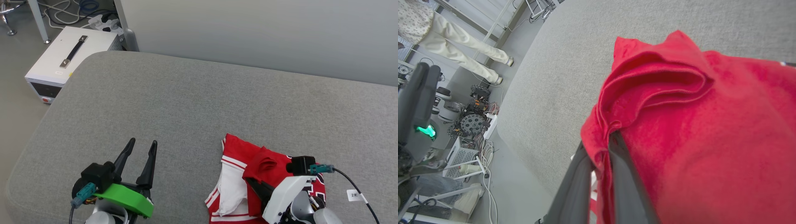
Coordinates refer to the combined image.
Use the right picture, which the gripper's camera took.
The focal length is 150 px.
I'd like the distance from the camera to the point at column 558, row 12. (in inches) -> about 17.1 inches
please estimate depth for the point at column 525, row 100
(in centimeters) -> about 35.3 centimeters
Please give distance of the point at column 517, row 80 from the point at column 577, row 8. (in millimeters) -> about 243 millimeters
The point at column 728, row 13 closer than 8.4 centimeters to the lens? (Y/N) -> N
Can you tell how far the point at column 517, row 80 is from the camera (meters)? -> about 0.423 meters
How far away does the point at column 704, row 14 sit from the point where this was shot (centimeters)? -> about 15.6 centimeters
